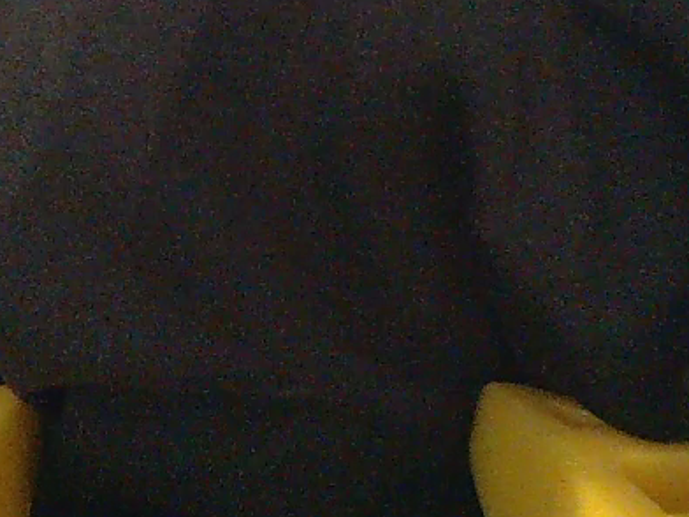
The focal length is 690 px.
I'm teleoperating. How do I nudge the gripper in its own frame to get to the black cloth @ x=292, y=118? Right: 0.2 inches, up: 1.6 inches and forward: 0.4 inches.
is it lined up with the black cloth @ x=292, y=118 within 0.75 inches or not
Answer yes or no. No.
